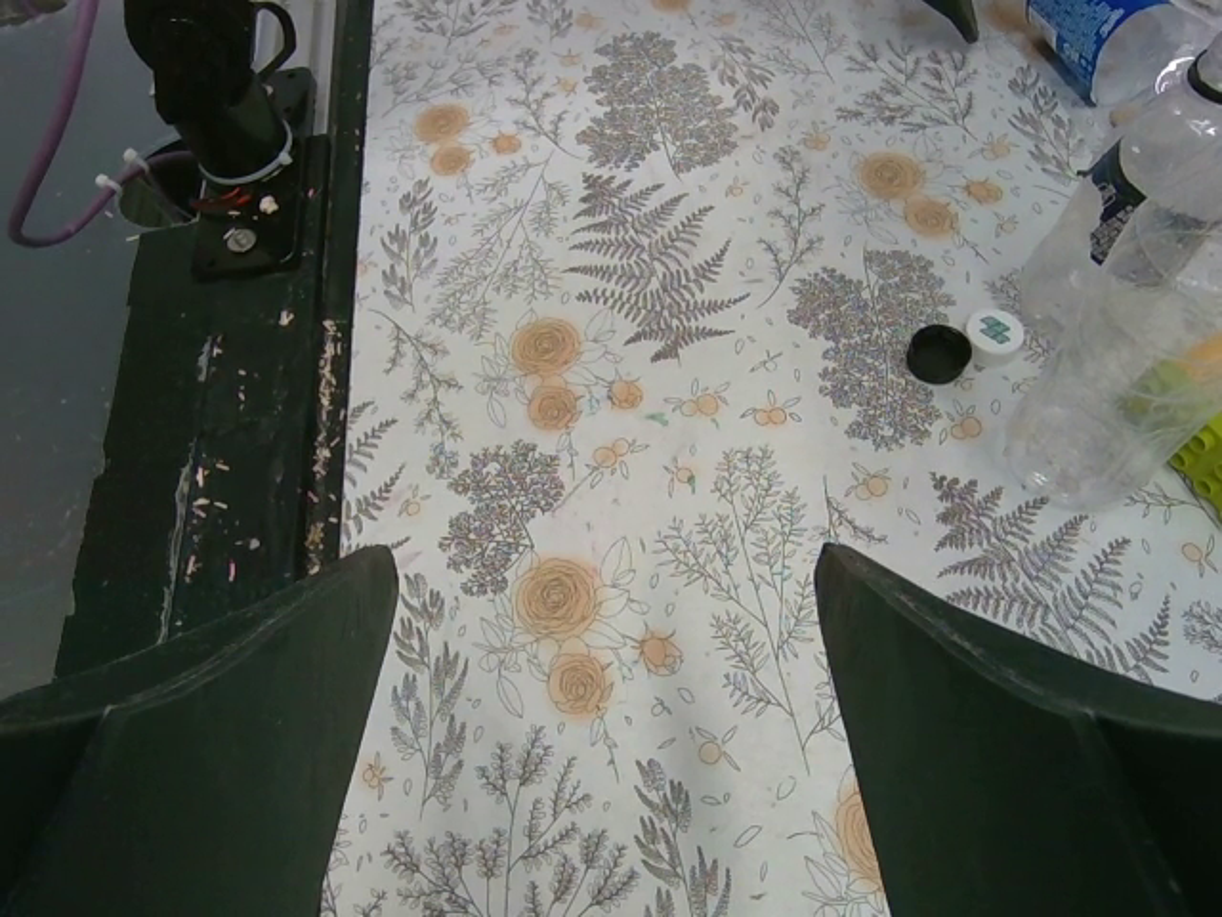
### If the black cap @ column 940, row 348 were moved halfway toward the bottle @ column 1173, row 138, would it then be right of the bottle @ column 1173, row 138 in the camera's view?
no

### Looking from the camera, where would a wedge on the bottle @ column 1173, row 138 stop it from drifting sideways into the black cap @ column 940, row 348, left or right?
left

